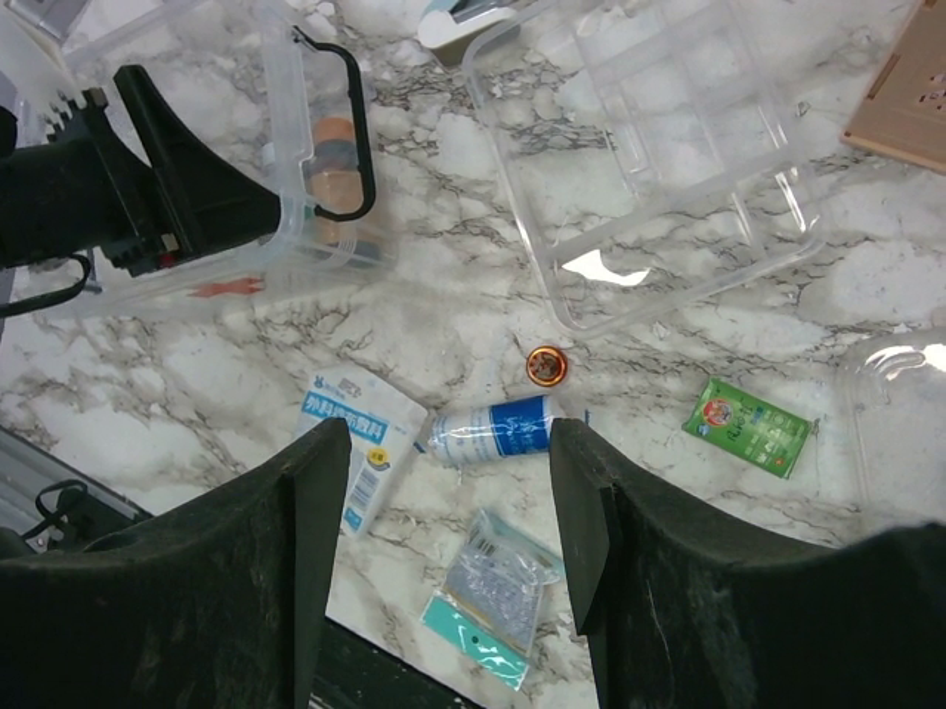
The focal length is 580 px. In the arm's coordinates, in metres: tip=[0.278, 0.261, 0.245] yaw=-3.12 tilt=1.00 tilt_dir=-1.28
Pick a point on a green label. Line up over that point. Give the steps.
Green label: pixel (730, 420)
Spot straight below the gripper: (601, 406)
Gap right in the image ≈ 0.073 m
Gap up in the image ≈ -0.008 m
Image right, in the arm's axes = (cos(yaw), sin(yaw)) = (cos(-3.12), sin(-3.12)) = (-1.000, -0.022)
Image up, in the arm's axes = (-sin(yaw), cos(yaw)) = (0.022, -1.000)
Move = gap right × image right + gap up × image up = 0.073 × (-1.000, -0.022) + (-0.008) × (0.022, -1.000) = (-0.073, 0.006) m
New position = tip + move = (0.278, 0.261) + (-0.073, 0.006) = (0.205, 0.267) m
Length of the move = √((-0.073)² + 0.006²) = 0.073 m
Lined up already (within 0.02 m)? 0.073 ≥ 0.02, so no
